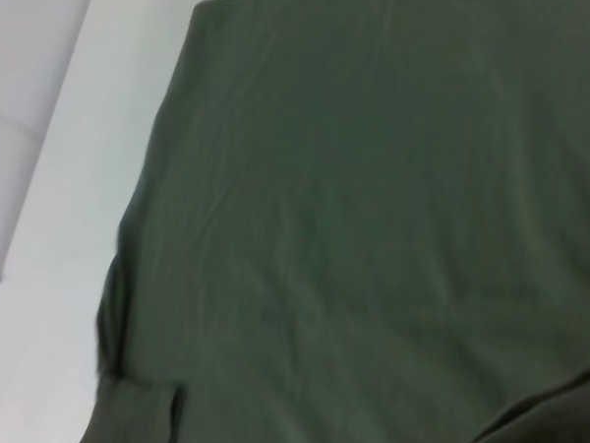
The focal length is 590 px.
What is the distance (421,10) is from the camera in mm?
453

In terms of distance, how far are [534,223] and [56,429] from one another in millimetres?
476

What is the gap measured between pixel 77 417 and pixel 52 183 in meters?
0.39

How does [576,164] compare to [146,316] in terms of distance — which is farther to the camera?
[146,316]

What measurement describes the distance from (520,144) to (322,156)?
16.2cm

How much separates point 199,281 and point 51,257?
31.8 cm

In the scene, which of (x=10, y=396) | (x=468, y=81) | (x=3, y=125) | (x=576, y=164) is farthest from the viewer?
(x=3, y=125)

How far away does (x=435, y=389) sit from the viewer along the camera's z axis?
318 millimetres

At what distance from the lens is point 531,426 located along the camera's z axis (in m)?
0.28

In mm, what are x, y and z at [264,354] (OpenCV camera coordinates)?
(-22, 94, 418)

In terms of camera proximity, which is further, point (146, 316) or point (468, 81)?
point (146, 316)

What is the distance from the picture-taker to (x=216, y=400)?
1.421ft

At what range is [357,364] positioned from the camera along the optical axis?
1.180 feet

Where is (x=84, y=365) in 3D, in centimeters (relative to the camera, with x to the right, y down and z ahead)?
(-20.4, 14.0, 58.3)

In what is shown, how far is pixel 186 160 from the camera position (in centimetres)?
60.7

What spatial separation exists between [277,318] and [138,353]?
0.551 ft

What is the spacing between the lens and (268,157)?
512 millimetres

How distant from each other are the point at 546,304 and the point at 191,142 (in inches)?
16.28

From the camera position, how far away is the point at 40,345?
66.6 centimetres

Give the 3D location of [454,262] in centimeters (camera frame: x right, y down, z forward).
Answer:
(9.2, 2.4, 34.3)

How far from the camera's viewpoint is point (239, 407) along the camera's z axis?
41.5 cm

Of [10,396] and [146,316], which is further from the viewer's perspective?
[10,396]

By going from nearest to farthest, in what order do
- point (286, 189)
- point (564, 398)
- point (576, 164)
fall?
point (564, 398), point (576, 164), point (286, 189)
